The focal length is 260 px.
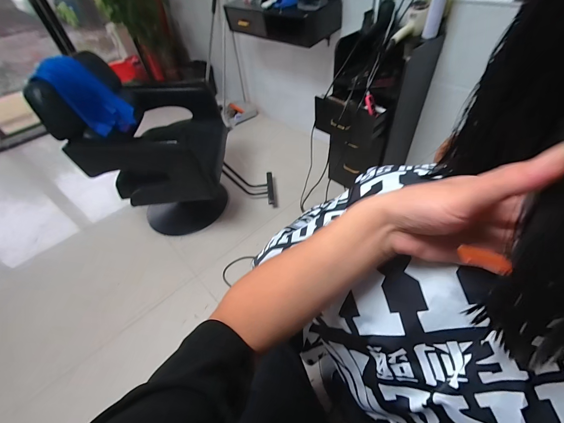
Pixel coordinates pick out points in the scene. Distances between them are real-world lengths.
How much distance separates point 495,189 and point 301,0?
1423mm

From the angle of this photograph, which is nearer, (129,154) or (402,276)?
(402,276)

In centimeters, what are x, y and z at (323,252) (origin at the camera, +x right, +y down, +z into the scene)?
(4.1, 4.0, 25.6)

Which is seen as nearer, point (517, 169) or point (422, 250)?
point (517, 169)

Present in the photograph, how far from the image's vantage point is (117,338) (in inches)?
43.45

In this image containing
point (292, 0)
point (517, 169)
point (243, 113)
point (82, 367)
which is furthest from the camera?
point (243, 113)

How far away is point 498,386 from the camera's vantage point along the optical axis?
21.9 cm

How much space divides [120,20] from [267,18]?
142.5 centimetres

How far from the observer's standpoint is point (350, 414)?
86.0 centimetres

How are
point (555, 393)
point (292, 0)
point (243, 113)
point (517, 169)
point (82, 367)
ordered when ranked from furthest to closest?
point (243, 113)
point (292, 0)
point (82, 367)
point (555, 393)
point (517, 169)

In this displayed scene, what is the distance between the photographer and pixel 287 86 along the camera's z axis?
2.132 m

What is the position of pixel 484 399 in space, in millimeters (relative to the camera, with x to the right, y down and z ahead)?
(175, 162, 227)

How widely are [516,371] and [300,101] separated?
2.241 meters

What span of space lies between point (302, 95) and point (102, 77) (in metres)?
1.443

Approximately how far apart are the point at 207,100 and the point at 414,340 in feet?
4.802

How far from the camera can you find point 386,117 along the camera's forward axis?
1.134 metres

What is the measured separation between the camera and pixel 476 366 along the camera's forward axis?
225 millimetres

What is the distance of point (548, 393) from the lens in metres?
0.209

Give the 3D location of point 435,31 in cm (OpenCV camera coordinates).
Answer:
(58.4, -68.4, 99.6)

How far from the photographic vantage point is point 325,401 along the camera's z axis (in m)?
0.922

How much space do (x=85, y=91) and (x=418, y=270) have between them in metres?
1.365

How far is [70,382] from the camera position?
1031 millimetres

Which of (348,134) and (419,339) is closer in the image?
(419,339)
